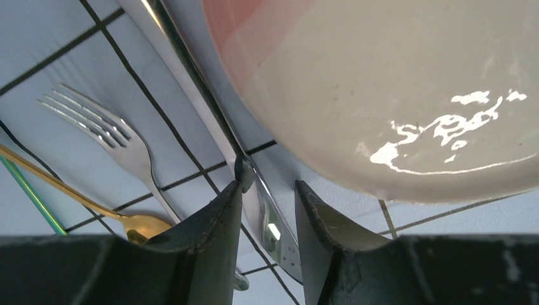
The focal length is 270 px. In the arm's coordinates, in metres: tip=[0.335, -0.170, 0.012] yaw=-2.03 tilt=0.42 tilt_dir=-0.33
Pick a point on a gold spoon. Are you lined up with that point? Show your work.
Gold spoon: at (143, 225)
Where the gripper would land: (268, 183)
Offset right in the picture ≈ -0.076 m
Offset up in the picture ≈ -0.030 m
Picture right, in the arm's axes = (cos(yaw), sin(yaw)) = (cos(-2.03), sin(-2.03)) = (-0.443, -0.896)
Picture up, in the arm's axes = (-sin(yaw), cos(yaw)) = (0.896, -0.443)
Move = offset right × picture right + offset up × picture up = -0.076 × (-0.443, -0.896) + (-0.030) × (0.896, -0.443) = (0.007, 0.081) m
New position = tip + move = (0.335, -0.170) + (0.007, 0.081) = (0.342, -0.089) m
Length of the move = √(0.007² + 0.081²) = 0.081 m
Lined up (within 0.02 m)? 0.081 ≥ 0.02, so no
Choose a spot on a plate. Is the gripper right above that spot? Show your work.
Plate: at (388, 86)
Where the gripper would land: (268, 183)
Offset right in the picture ≈ 0.053 m
Offset up in the picture ≈ 0.056 m
Picture right, in the arm's axes = (cos(yaw), sin(yaw)) = (cos(-2.03), sin(-2.03)) = (-0.443, -0.896)
Picture up, in the arm's axes = (-sin(yaw), cos(yaw)) = (0.896, -0.443)
Move = offset right × picture right + offset up × picture up = 0.053 × (-0.443, -0.896) + 0.056 × (0.896, -0.443) = (0.027, -0.072) m
New position = tip + move = (0.335, -0.170) + (0.027, -0.072) = (0.362, -0.242) m
Length of the move = √(0.027² + (-0.072)²) = 0.077 m
Lined up (within 0.02 m)? 0.077 ≥ 0.02, so no
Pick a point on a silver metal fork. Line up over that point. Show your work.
Silver metal fork: at (98, 122)
Where the gripper would land: (268, 183)
Offset right in the picture ≈ -0.086 m
Offset up in the picture ≈ 0.037 m
Picture right, in the arm's axes = (cos(yaw), sin(yaw)) = (cos(-2.03), sin(-2.03)) = (-0.443, -0.896)
Picture up, in the arm's axes = (-sin(yaw), cos(yaw)) = (0.896, -0.443)
Move = offset right × picture right + offset up × picture up = -0.086 × (-0.443, -0.896) + 0.037 × (0.896, -0.443) = (0.071, 0.061) m
New position = tip + move = (0.335, -0.170) + (0.071, 0.061) = (0.406, -0.109) m
Length of the move = √(0.071² + 0.061²) = 0.094 m
Already lined up (within 0.02 m)? 0.094 ≥ 0.02, so no
